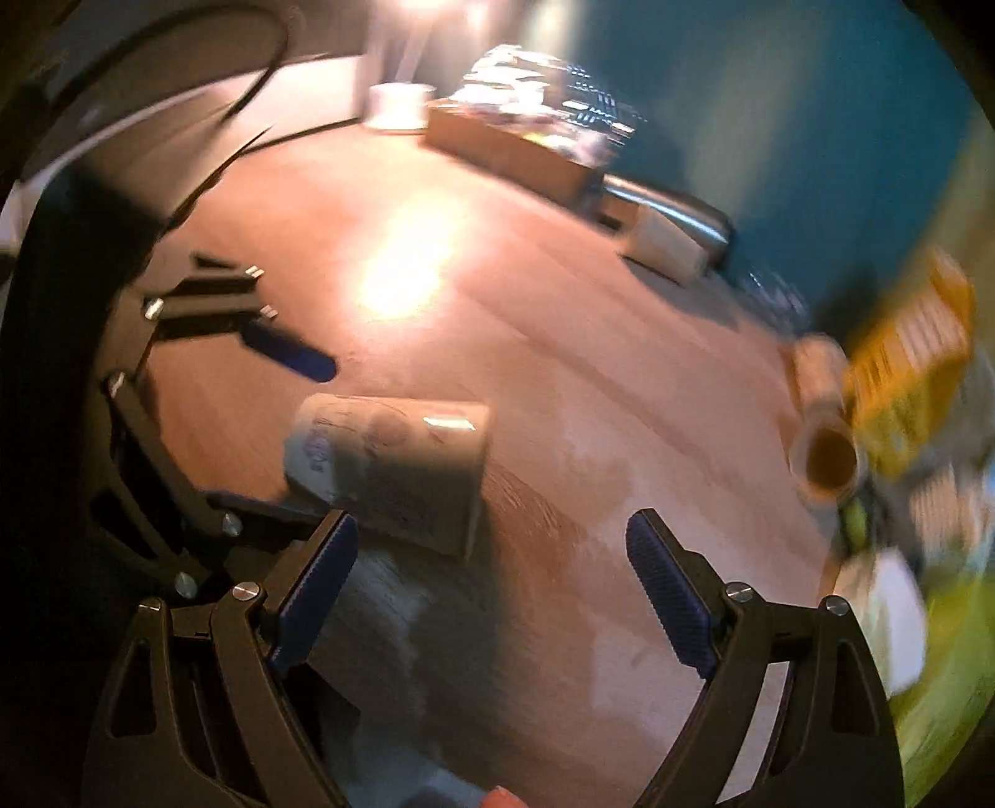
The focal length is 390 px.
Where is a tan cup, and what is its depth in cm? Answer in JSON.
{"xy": [402, 464], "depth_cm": 13.9}
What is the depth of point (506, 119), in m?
0.386
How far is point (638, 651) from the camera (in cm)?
17.0
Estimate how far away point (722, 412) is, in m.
0.289
